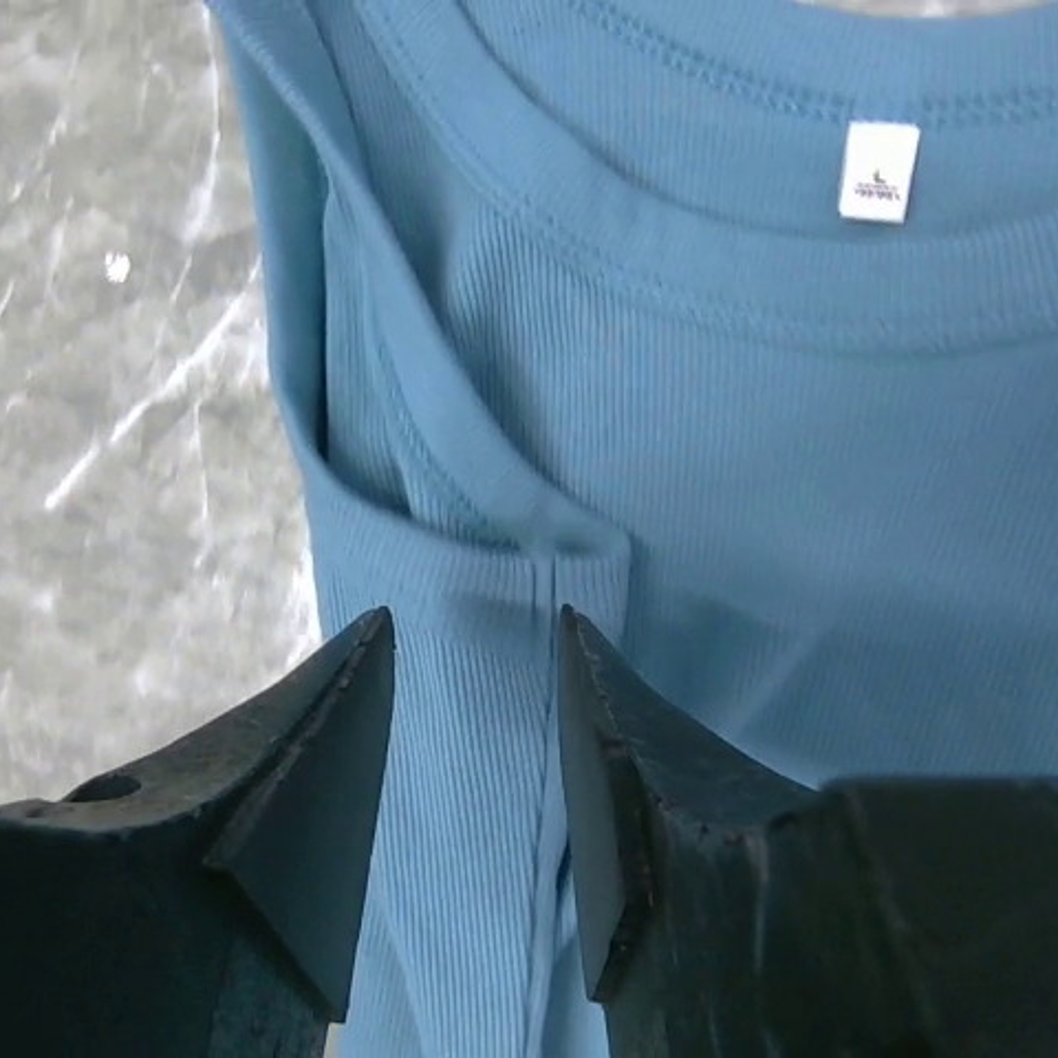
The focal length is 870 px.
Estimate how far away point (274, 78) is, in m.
0.175
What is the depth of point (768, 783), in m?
0.077
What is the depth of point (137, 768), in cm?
8.3
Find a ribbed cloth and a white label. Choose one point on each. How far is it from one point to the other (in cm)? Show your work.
Ribbed cloth: at (854, 472), depth ≈ 16.3 cm
White label: at (878, 159), depth ≈ 15.4 cm
Gap in the image plane ≈ 5.6 cm
Depth gap = 16.3 − 15.4 = 0.9 cm
Total distance = √(gap in the image plane² + depth gap²) = √(5.6² + 0.9²) = 5.7 cm
